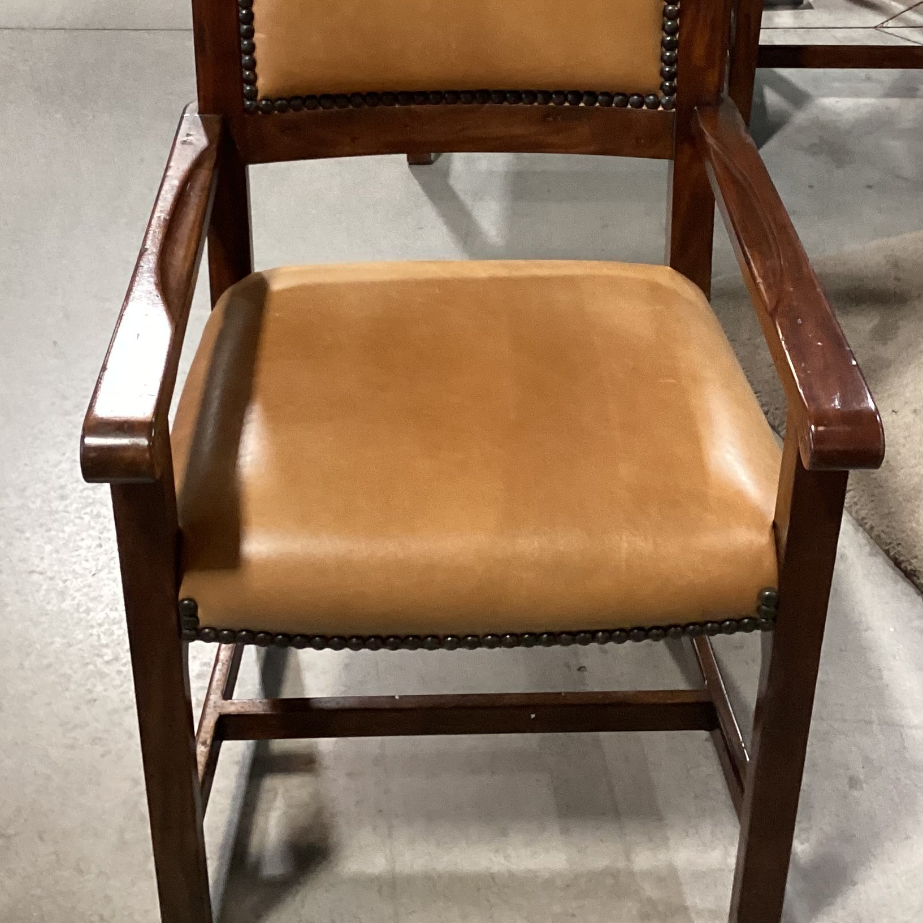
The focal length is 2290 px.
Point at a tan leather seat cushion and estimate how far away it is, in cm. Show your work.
Location: (471, 453)
Edges: (172, 449), (778, 457)
Apparent size = √((778 − 172)² + (457 − 449)²) = 606 px
True size ≈ 52.7 cm
Depth = focal length × true size / apparent size = 2290 × 52.7 / 606 = 199.1 cm
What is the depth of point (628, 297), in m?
2.21
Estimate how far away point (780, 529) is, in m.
1.92
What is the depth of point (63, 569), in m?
2.56
